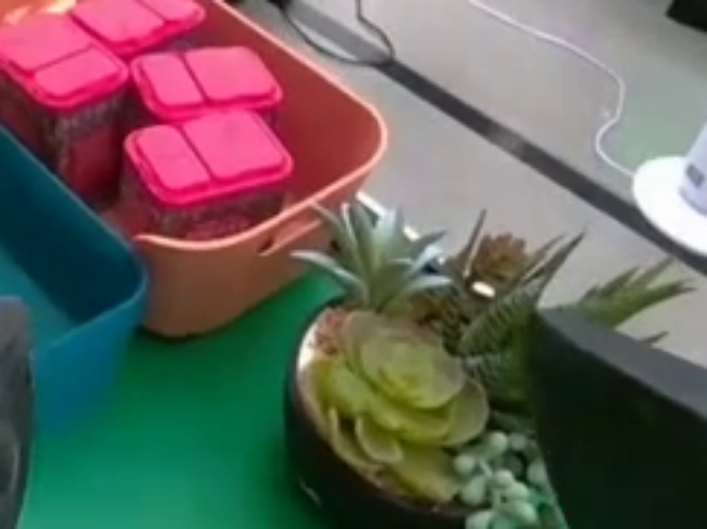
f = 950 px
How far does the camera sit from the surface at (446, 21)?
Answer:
2.39m
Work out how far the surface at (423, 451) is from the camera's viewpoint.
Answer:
0.34m
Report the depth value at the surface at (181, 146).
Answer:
0.40m
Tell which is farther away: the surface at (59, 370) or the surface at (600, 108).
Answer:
the surface at (600, 108)
